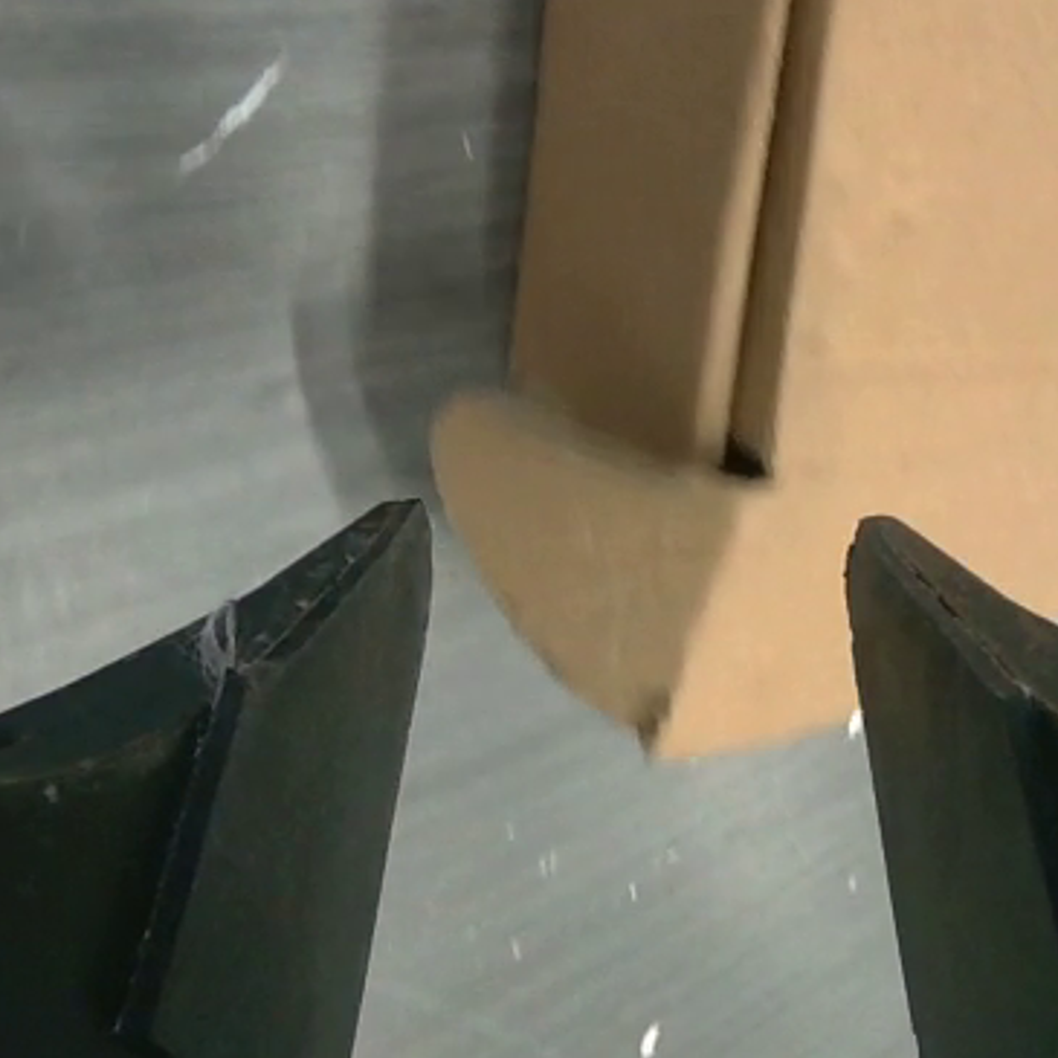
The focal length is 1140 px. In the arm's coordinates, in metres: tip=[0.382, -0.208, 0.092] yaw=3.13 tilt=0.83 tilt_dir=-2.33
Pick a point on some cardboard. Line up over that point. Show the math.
Cardboard: pixel (1013, 65)
Spot straight below the gripper: (378, 377)
Gap right in the picture ≈ 0.083 m
Gap up in the picture ≈ 0.057 m
Picture right, in the arm's axes = (cos(yaw), sin(yaw)) = (cos(3.13), sin(3.13)) = (-1.000, 0.012)
Picture up, in the arm's axes = (-sin(yaw), cos(yaw)) = (-0.012, -1.000)
Move = gap right × picture right + gap up × picture up = 0.083 × (-1.000, 0.012) + 0.057 × (-0.012, -1.000) = (-0.084, -0.056) m
Target = tip + move = (0.382, -0.208) + (-0.084, -0.056) = (0.298, -0.264) m
Length of the move = √((-0.084)² + (-0.056)²) = 0.101 m
Lined up to begin with (within 0.02 m)? 0.101 ≥ 0.02, so no
